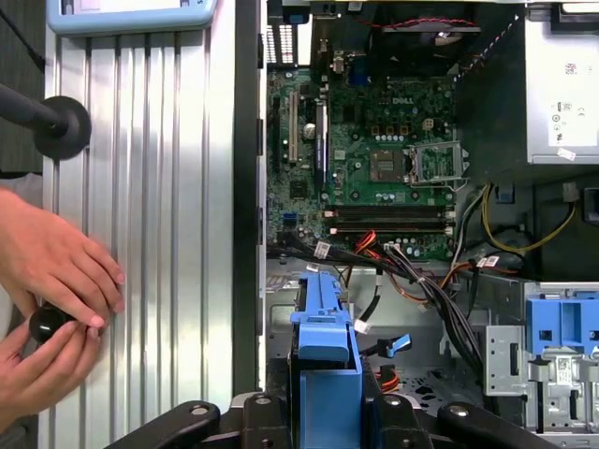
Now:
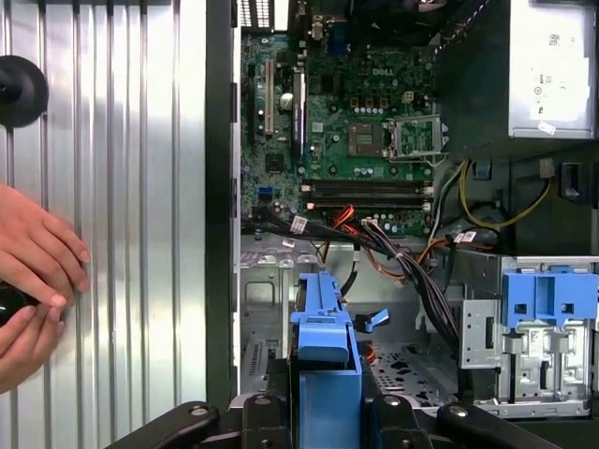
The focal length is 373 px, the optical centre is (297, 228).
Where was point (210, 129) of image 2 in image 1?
[238, 157]
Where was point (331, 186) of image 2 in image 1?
[354, 211]
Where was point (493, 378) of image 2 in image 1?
[520, 406]
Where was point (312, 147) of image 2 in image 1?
[334, 174]
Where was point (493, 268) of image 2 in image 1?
[516, 294]
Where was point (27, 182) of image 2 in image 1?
[70, 210]
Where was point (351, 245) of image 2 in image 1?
[373, 269]
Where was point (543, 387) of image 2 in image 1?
[573, 417]
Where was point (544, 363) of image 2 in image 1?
[573, 392]
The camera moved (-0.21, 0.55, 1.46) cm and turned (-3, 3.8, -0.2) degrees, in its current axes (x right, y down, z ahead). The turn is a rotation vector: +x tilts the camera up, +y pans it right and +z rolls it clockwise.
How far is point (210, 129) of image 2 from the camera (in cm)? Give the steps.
Match in image 1: (238, 157)
Lens distortion: small
Corrected for the turn = (238, 157) rotated by (3, -3.8, 0.2) degrees = (212, 135)
Parallax in y = 135 − 129 = 6 px, too small to triangulate
Estimated depth ≈ 29.0 cm
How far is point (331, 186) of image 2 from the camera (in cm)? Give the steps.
Match in image 1: (354, 211)
Lens distortion: small
Corrected for the turn = (354, 211) rotated by (3, -3.8, 0.2) degrees = (329, 192)
Parallax in y = 192 − 186 = 6 px, too small to triangulate
Estimated depth ≈ 44.6 cm
